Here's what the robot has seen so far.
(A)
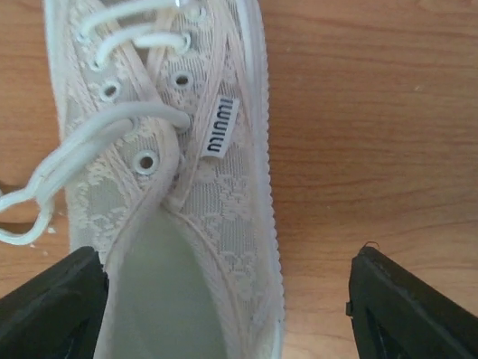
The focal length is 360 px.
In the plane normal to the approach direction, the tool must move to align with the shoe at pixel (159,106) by 0.02 m left and 0.03 m up.
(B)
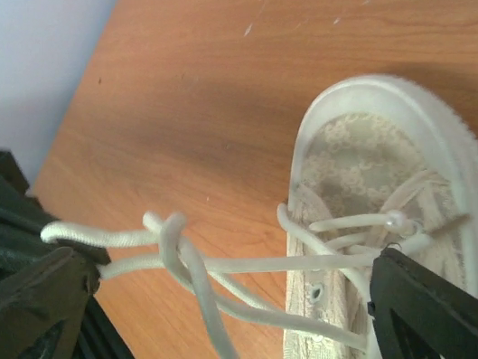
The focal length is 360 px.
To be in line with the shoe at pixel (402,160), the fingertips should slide 0.08 m right.
